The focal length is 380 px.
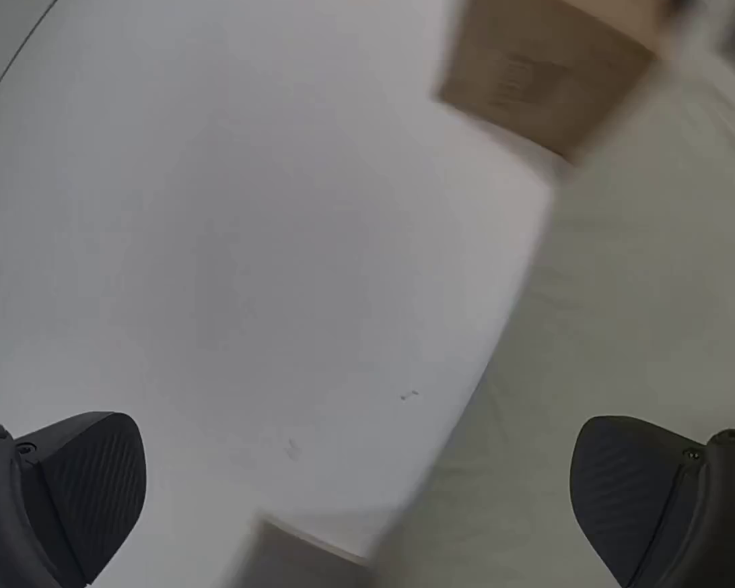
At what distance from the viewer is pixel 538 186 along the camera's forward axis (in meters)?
1.151

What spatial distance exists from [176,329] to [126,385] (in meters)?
0.299

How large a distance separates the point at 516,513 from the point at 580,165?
0.969m

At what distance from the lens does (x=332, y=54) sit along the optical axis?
1126mm

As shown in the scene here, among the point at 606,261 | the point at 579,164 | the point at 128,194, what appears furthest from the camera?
the point at 128,194

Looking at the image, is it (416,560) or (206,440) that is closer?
(416,560)

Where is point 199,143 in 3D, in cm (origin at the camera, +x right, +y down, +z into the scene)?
(-56.4, -48.6, 112.4)

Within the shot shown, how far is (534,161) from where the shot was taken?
115.1cm

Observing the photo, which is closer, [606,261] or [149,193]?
[606,261]

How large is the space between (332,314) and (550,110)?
0.922 meters

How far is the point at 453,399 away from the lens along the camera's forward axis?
45.16 inches

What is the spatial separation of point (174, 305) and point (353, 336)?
22.85 inches

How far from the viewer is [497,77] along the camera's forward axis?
982 millimetres

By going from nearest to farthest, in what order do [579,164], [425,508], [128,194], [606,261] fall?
[606,261]
[425,508]
[579,164]
[128,194]

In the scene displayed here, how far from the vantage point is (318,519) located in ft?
3.755

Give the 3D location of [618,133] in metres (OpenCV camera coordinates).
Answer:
(0.666, -0.393, 0.800)

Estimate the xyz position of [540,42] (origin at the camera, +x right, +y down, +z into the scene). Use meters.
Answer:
(0.437, -0.602, 0.738)

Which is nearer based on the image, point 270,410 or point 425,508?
point 425,508

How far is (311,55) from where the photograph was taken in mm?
1125

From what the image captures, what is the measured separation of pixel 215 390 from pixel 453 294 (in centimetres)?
80.6

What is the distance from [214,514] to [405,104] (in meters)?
1.548

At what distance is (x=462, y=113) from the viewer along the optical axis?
3.756 feet

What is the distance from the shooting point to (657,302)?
480 millimetres
